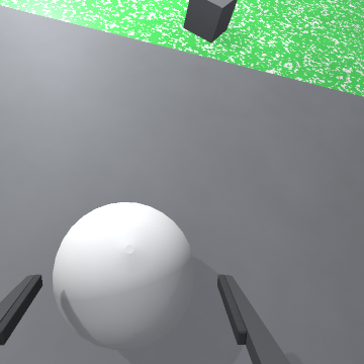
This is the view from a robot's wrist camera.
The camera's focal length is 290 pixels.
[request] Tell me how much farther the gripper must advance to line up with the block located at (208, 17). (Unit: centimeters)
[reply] Approximately 22.8 cm.
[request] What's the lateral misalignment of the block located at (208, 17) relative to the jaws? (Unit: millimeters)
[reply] 63 mm right or so.
